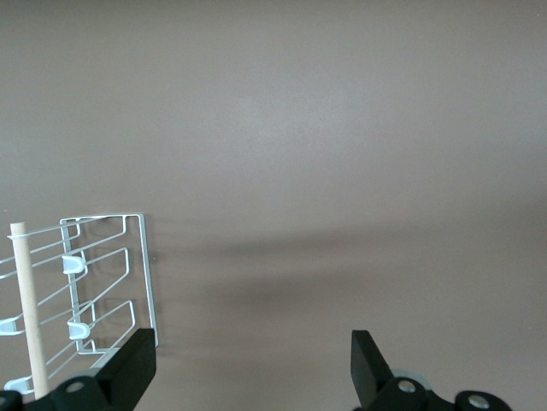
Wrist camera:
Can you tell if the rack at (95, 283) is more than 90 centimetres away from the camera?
no
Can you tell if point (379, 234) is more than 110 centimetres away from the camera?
no
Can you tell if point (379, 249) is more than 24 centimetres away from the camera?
yes
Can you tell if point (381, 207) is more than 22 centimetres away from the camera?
yes
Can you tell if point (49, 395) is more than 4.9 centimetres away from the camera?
yes
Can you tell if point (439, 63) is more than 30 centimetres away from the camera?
yes
